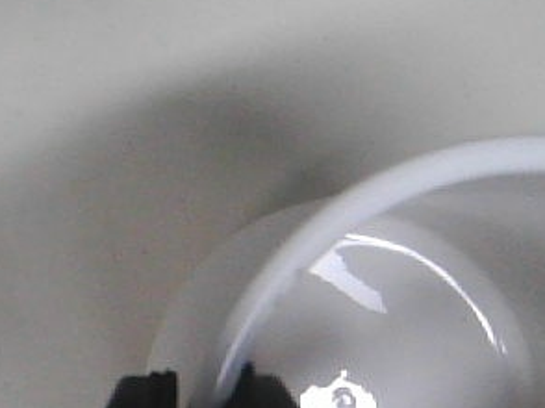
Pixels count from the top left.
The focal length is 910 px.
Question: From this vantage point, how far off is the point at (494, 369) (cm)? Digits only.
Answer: 19.4

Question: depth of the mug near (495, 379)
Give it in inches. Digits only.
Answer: 7.6

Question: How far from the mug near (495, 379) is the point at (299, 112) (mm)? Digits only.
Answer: 76

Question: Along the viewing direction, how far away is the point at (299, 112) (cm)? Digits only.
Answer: 22.1

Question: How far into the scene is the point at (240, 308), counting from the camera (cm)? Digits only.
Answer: 11.0

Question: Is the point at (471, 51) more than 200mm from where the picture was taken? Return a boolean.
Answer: True

